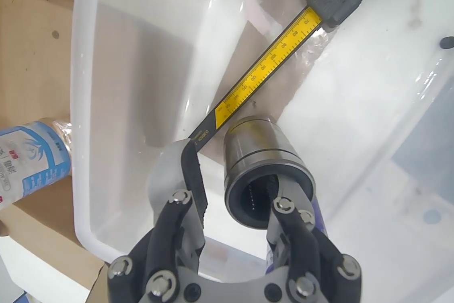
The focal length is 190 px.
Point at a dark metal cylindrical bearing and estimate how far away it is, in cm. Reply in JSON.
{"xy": [258, 153], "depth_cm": 11.5}
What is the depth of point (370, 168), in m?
0.16
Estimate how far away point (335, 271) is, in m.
0.07
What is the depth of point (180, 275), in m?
0.06
